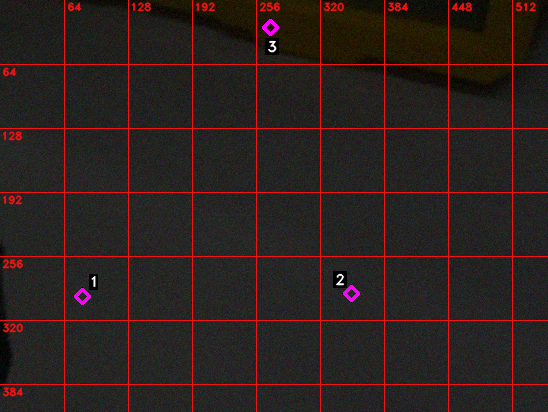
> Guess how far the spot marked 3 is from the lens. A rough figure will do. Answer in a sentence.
The estimated depth of the spot marked 3 from the camera is 36 cm.
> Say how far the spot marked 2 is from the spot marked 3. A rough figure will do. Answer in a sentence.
A straight line from the spot marked 2 to the spot marked 3 would be 18 cm long.
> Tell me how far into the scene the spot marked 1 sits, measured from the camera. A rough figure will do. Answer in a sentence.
Seen from the camera, the spot marked 1 lies at a depth of 23 cm.
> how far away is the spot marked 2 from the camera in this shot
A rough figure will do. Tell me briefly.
The scene depth at the spot marked 2 is 23 cm.
